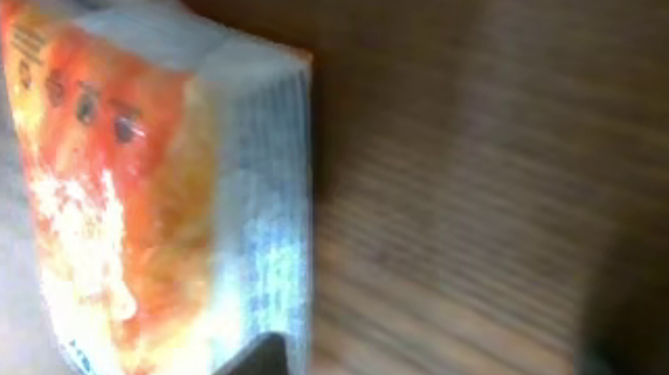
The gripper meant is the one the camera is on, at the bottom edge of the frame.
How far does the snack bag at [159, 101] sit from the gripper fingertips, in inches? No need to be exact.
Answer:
2 inches
